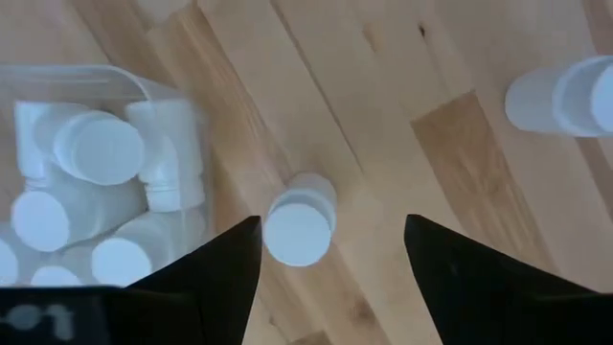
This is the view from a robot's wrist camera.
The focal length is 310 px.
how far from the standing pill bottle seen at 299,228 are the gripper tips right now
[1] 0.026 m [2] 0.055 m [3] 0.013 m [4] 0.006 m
2
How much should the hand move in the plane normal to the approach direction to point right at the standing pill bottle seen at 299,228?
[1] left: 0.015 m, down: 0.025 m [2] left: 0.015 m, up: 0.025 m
1
